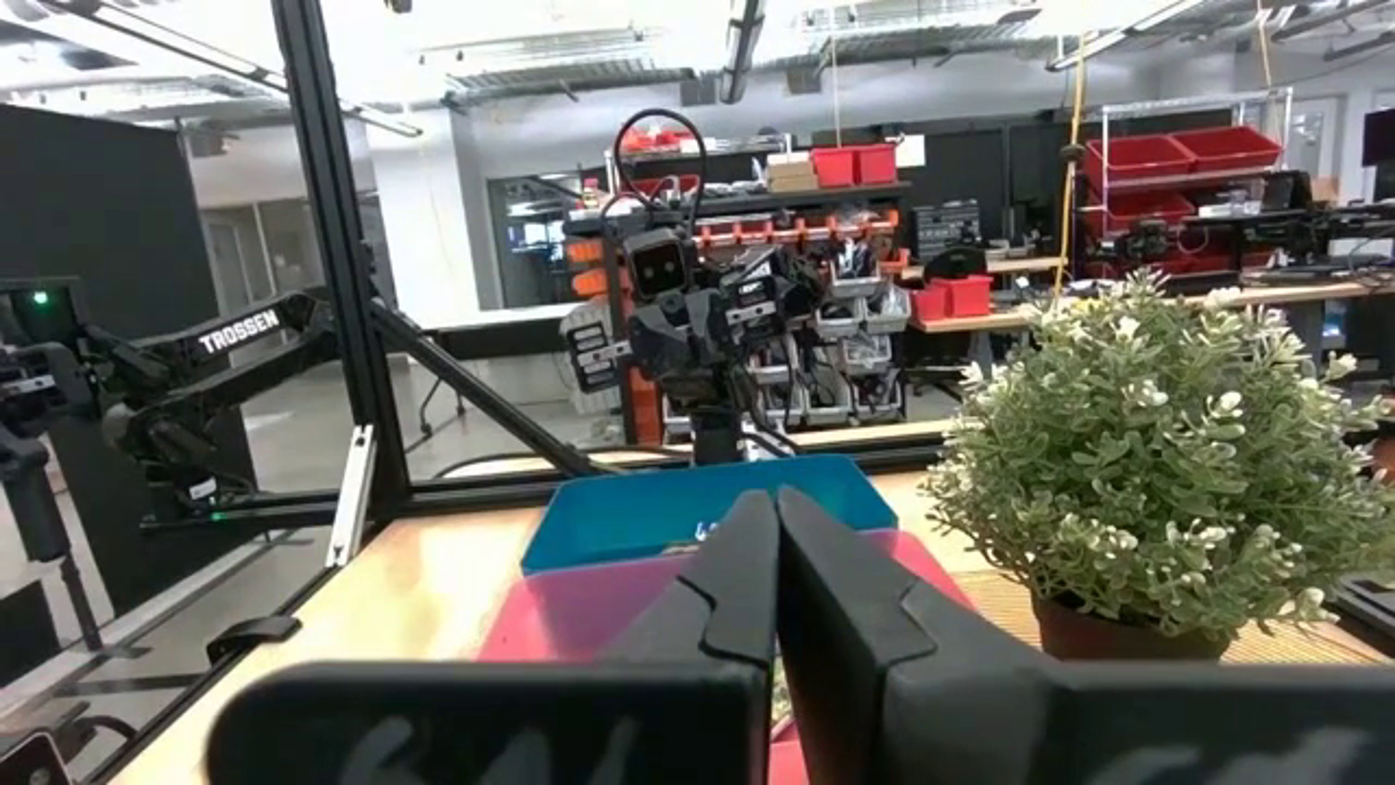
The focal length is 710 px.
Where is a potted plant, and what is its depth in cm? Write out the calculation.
Location: (1149, 478)
Edges: (1033, 592), (1307, 356)
Size in pixels = √((1307 − 1033)² + (592 − 356)²) = 362 px
Real size ≈ 14.6 cm
Distance = focal length × real size ÷ size in pixels = 710 × 14.6 ÷ 362 = 28.6 cm
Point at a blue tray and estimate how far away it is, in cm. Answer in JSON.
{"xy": [622, 515], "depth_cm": 62.6}
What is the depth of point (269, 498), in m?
0.818
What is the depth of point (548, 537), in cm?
55.5
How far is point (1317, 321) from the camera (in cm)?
238.4
